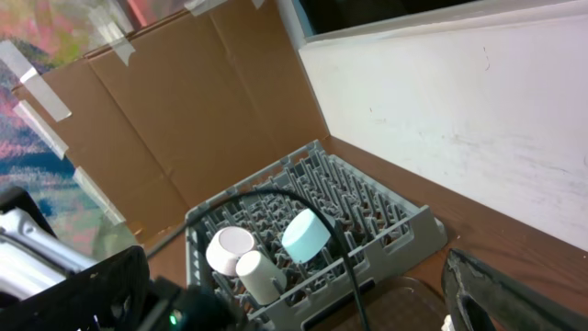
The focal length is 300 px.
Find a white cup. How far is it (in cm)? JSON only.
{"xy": [233, 240], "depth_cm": 67.1}
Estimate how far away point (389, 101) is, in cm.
72.6
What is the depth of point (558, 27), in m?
0.34
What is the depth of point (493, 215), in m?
0.57
